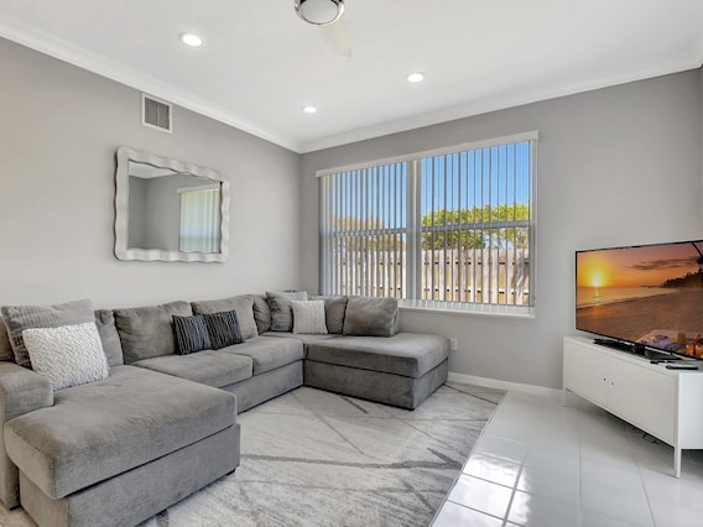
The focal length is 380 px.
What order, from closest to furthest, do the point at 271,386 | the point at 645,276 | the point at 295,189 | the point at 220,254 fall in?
the point at 645,276
the point at 271,386
the point at 220,254
the point at 295,189

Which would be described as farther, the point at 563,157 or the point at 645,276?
the point at 563,157

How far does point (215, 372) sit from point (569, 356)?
286 cm

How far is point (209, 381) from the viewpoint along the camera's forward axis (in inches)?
105

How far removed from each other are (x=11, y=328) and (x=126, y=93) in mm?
2038

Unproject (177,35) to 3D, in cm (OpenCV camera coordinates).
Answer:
(-121, -159, 256)

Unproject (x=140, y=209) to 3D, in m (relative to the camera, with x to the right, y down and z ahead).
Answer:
(-1.83, -0.47, 3.19)

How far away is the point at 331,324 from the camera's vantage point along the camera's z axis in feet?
13.6

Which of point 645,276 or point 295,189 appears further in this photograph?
point 295,189

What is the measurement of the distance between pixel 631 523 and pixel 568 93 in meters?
3.21

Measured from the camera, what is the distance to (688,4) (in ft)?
7.78

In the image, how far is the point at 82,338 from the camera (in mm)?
2273

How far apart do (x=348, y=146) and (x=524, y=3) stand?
2.62 m

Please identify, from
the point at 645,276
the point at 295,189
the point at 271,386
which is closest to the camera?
the point at 645,276

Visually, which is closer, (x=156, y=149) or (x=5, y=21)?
(x=5, y=21)

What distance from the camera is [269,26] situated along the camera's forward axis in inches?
98.3

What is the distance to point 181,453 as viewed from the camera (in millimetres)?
1829

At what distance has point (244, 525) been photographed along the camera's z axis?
5.62ft

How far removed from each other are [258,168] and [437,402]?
10.4 ft

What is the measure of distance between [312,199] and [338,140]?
2.75 ft

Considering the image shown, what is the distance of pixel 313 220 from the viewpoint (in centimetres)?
501

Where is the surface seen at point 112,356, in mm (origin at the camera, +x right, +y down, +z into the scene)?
(-1725, 672, 2634)

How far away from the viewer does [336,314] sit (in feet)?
13.6
